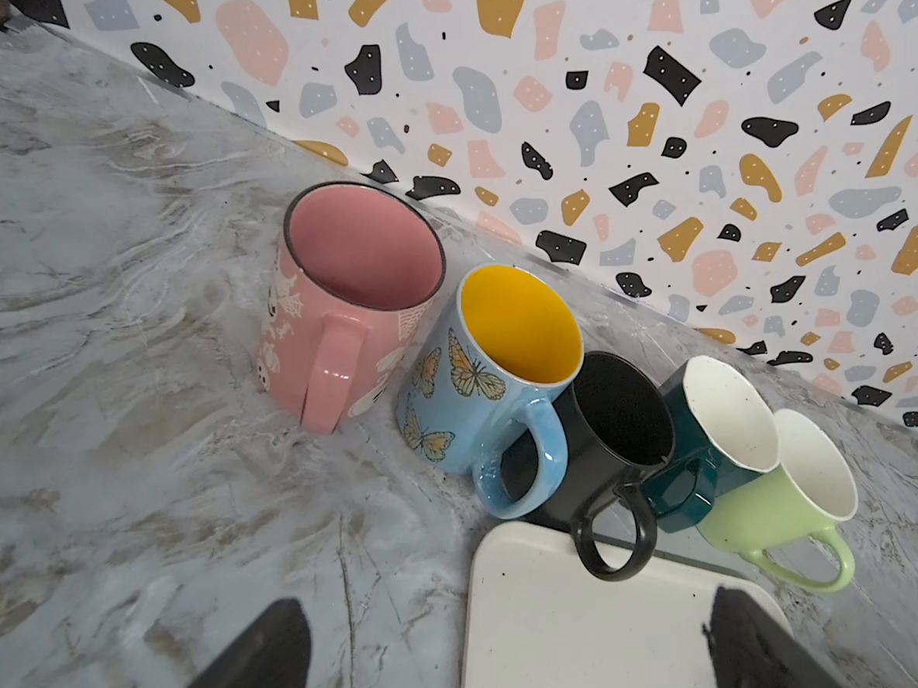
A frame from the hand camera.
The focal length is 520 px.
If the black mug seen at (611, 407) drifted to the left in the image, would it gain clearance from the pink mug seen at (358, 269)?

no

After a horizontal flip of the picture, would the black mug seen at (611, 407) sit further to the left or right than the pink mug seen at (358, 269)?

left

